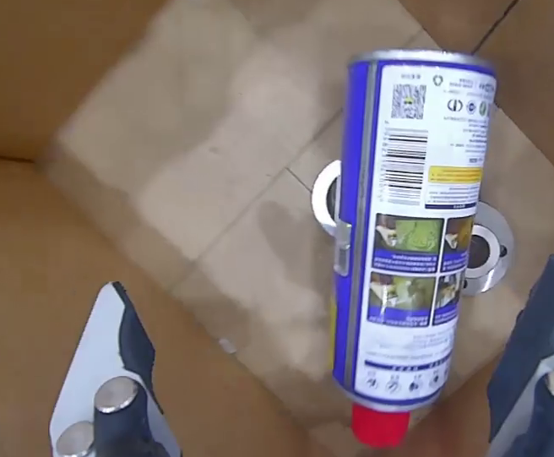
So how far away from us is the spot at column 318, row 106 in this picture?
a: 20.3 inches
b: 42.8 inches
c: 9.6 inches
c
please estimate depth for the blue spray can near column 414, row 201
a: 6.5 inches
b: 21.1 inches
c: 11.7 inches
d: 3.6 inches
a
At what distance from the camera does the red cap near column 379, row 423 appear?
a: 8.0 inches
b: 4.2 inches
a
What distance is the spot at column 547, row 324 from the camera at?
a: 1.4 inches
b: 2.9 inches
b
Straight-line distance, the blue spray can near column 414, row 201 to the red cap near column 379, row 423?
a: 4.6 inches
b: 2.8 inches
a
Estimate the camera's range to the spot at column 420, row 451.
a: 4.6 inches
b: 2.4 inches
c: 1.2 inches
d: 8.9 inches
d
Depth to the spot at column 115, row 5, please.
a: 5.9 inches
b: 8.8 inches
b
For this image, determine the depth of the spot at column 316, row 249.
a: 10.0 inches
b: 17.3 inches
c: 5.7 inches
a
